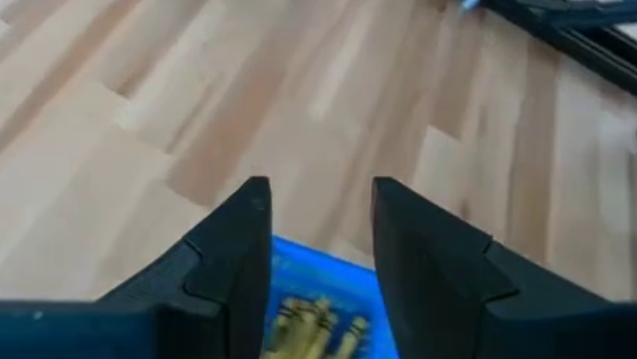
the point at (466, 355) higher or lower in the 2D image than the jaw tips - lower
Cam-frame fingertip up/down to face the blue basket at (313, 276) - down
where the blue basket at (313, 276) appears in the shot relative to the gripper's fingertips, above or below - below
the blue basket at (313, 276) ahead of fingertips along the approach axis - 163 mm
